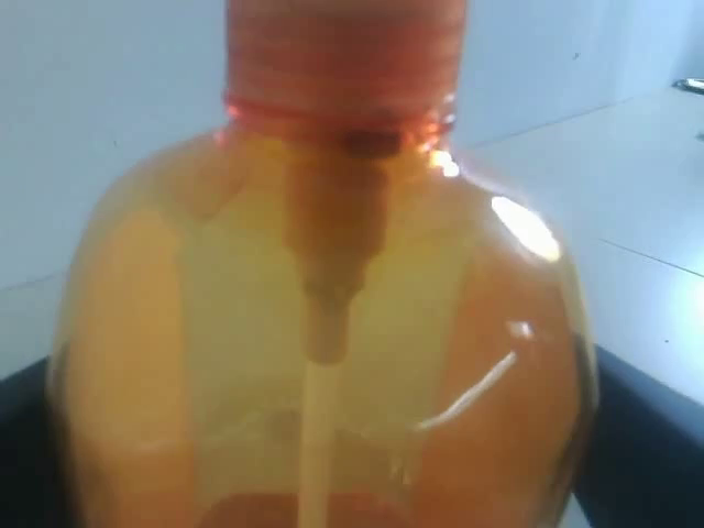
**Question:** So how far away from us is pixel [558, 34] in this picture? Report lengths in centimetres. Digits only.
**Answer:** 82.1

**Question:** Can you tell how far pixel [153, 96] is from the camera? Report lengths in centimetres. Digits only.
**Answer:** 41.4

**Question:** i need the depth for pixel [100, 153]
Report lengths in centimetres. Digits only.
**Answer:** 40.4

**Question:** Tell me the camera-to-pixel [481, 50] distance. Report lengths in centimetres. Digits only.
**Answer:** 69.9

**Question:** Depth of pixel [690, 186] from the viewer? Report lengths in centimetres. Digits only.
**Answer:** 66.2

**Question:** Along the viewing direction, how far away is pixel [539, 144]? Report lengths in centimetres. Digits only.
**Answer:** 78.5

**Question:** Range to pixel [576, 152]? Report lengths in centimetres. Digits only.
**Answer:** 76.2

